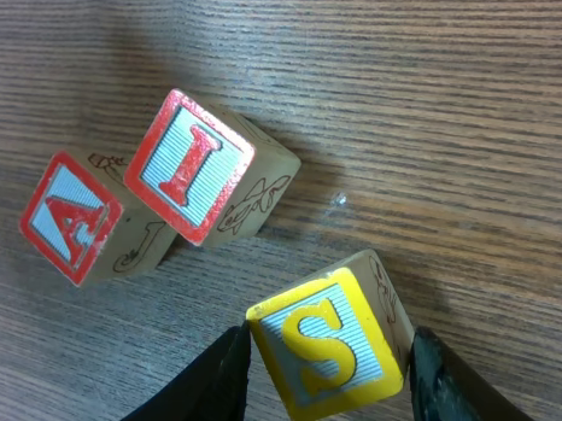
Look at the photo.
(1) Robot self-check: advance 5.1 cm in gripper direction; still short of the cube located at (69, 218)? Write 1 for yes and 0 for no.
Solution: 0
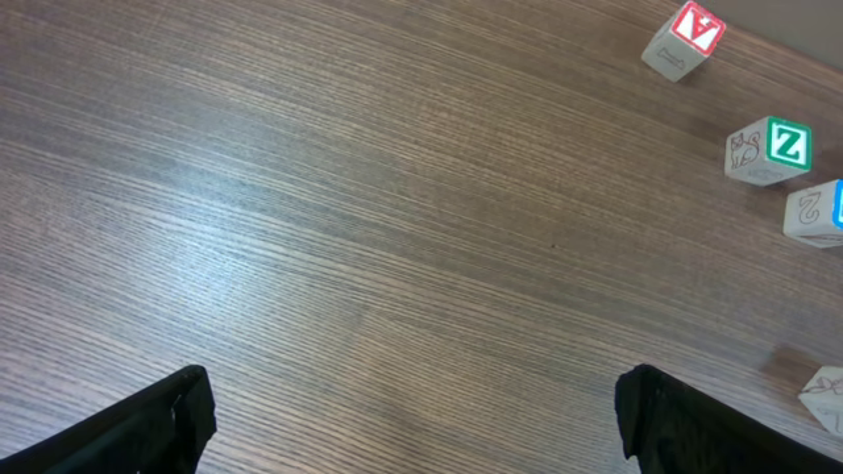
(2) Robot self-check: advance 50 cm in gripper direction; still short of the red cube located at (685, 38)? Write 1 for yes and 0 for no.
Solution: 0
